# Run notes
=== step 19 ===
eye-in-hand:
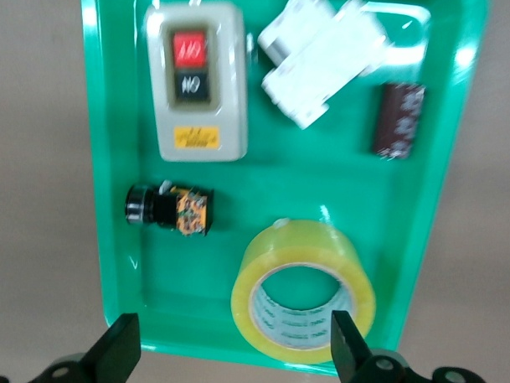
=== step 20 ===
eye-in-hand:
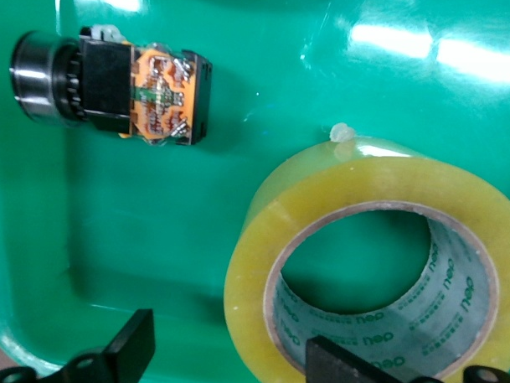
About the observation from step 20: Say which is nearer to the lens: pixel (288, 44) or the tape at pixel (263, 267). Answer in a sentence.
The tape at pixel (263, 267) is nearer.
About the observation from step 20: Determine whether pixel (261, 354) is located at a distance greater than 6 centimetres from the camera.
Yes.
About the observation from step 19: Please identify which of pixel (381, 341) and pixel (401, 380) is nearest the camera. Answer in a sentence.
Pixel (401, 380) is closest.
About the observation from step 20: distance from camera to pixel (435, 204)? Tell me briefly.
Approximately 10.3 centimetres.
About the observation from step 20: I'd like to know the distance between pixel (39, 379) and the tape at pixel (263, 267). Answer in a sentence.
That's roughly 8.2 centimetres.
